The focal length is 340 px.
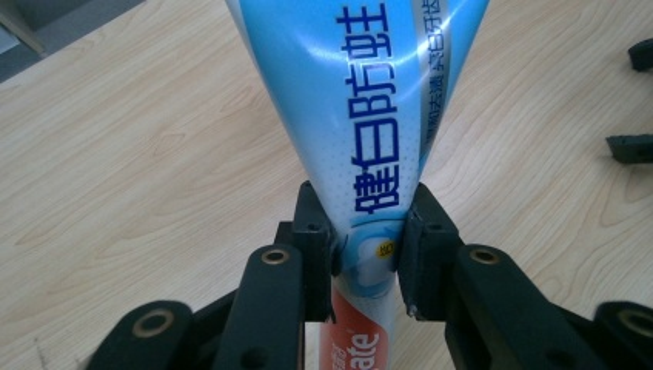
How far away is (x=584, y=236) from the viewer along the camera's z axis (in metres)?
0.233

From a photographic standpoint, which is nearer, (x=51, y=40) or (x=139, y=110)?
(x=139, y=110)

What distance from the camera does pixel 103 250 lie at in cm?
25.9

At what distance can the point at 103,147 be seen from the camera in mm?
298

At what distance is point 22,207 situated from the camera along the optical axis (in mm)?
281

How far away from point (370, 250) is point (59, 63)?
415mm

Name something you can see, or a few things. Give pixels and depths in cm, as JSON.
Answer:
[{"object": "blue-and-white toothpaste tube", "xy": [368, 116], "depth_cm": 7.2}]

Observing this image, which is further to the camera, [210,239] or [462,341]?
[210,239]

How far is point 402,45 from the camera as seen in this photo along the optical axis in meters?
0.069

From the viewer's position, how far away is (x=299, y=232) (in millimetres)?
77

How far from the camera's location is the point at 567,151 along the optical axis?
0.849 ft

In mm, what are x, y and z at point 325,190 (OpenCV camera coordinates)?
(0, 1, 80)

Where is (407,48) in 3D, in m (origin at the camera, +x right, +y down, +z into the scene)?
(0.017, -0.028, 0.069)

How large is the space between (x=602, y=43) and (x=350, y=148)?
1.141 feet

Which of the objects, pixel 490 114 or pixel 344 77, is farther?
pixel 490 114

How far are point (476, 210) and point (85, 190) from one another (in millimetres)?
319

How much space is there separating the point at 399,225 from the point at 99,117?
0.333m

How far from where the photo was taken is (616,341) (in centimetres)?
5.4
